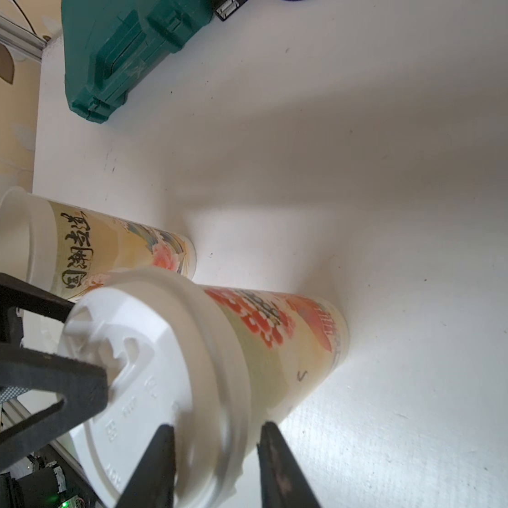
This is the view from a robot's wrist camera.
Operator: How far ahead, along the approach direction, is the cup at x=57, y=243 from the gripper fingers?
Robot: 13.8 cm along the approach axis.
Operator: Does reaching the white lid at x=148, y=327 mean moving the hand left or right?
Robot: It's left for the white lid at x=148, y=327.
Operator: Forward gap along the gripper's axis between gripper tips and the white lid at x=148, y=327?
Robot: 2.6 cm forward.
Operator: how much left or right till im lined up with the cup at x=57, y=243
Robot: Just about 11.2 cm left.
